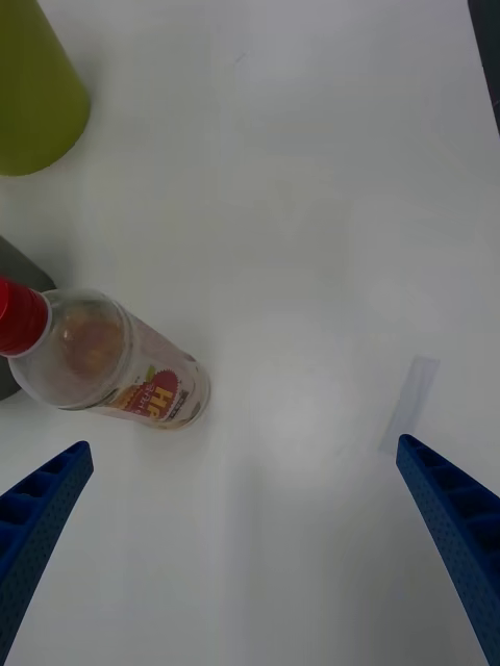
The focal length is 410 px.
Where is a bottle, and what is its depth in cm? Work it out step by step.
Location: (104, 364)
Endpoints: (90, 408), (112, 299)
Apparent span = √((112 - 90)² + (408 - 299)²) = 111 px
Physical span ≈ 6.0 cm
Depth = focal length × physical span / apparent span = 410 × 6.0 / 111 = 22.2 cm
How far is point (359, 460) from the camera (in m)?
0.311
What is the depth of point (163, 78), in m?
0.475
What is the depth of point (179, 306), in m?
0.383
